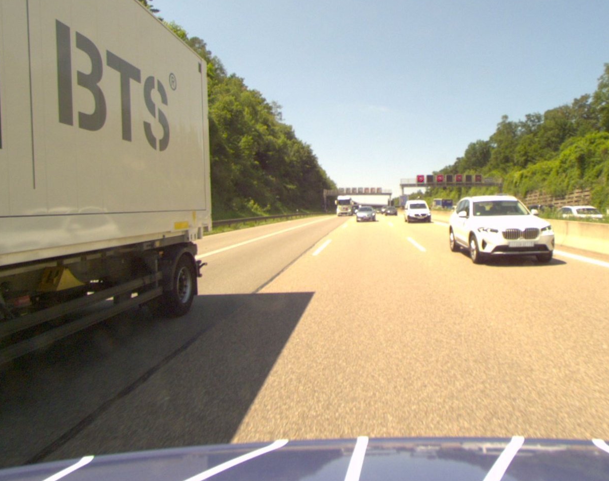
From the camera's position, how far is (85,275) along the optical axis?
5708 millimetres

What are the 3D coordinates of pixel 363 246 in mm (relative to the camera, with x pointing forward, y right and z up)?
(17666, 2436, -191)

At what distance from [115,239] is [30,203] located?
123 cm

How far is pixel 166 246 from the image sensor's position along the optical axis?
21.3 feet

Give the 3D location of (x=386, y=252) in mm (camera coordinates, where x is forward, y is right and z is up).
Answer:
(15057, 2829, -393)

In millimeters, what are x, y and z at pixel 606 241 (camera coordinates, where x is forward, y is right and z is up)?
(11271, 8079, -30)

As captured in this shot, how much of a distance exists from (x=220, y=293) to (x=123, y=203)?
4.39m

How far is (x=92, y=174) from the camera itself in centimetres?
474

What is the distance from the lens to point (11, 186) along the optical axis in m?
3.73

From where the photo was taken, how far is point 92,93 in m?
4.67

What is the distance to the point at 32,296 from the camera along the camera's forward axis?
4.86m

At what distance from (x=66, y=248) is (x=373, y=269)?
27.0ft

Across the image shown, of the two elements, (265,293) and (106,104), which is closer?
(106,104)

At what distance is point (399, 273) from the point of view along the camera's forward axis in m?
10.7

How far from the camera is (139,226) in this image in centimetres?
565

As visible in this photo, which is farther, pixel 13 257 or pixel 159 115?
pixel 159 115

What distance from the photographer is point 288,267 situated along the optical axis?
41.6 feet

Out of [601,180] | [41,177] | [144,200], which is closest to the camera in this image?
[41,177]

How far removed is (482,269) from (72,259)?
8.96 m

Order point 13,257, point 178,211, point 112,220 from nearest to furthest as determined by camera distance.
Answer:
point 13,257
point 112,220
point 178,211

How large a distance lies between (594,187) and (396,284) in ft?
193

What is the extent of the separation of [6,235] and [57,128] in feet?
3.52

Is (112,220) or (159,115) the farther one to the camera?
(159,115)
